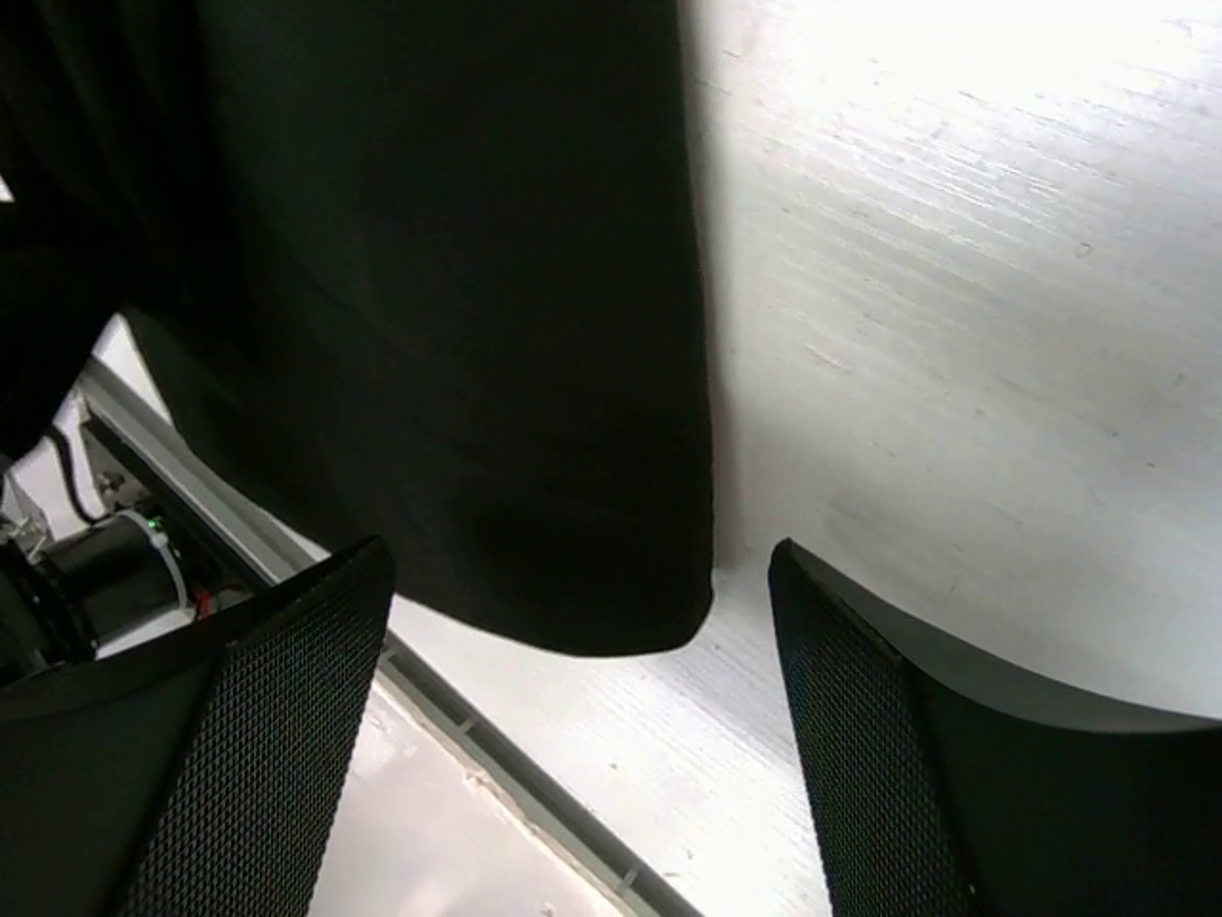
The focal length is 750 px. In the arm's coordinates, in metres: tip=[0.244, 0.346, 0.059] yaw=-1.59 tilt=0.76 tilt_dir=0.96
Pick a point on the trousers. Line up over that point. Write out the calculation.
Trousers: pixel (442, 285)
Spot straight below the gripper: (671, 490)
Gap right in the image: about -0.053 m
Gap up in the image: about 0.041 m
Image right, in the arm's axes = (cos(yaw), sin(yaw)) = (cos(-1.59), sin(-1.59)) = (-0.019, -1.000)
Image up, in the arm's axes = (-sin(yaw), cos(yaw)) = (1.000, -0.019)
Move = gap right * image right + gap up * image up = -0.053 * (-0.019, -1.000) + 0.041 * (1.000, -0.019) = (0.042, 0.052) m
New position = tip + move = (0.244, 0.346) + (0.042, 0.052) = (0.286, 0.398) m
Distance to move = sqrt(0.042^2 + 0.052^2) = 0.067 m
Lined up before the move (within 0.02 m)? 0.067 >= 0.02, so no
